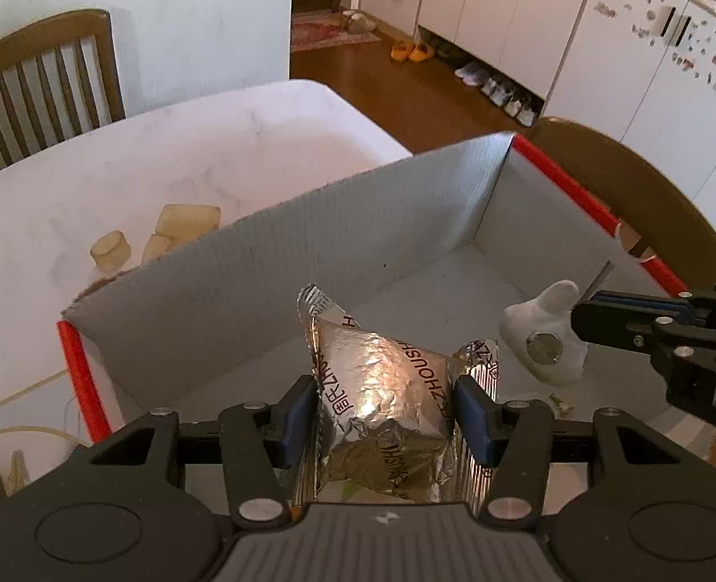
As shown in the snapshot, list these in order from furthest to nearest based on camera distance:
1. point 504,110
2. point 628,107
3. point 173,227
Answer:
point 504,110 → point 628,107 → point 173,227

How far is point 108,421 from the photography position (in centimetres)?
13.3

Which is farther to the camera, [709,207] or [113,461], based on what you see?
[709,207]

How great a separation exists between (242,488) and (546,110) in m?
2.085

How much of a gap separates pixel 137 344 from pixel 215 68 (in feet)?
3.731

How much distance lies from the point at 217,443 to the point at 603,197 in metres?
0.523

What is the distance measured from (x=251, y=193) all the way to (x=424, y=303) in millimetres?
174

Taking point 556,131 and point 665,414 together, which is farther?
point 556,131

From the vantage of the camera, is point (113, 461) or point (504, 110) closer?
point (113, 461)

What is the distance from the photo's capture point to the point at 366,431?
123 mm

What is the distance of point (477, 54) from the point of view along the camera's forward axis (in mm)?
1909

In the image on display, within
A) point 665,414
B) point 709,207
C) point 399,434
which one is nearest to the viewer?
point 399,434

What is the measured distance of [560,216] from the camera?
24.5 centimetres

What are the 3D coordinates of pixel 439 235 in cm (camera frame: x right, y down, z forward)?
(5.8, -3.9, 29.5)

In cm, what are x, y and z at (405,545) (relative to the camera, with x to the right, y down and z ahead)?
(0.6, 3.7, 5.3)

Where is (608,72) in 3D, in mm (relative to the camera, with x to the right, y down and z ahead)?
(1020, -908, 1350)

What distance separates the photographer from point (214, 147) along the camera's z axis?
38.3cm

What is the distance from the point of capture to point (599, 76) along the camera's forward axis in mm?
1395

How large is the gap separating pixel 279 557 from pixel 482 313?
0.875ft

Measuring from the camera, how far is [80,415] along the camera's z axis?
224mm

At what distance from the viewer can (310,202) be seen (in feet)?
0.650

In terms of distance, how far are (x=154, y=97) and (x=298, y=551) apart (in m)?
1.251

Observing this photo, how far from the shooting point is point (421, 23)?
6.960 feet
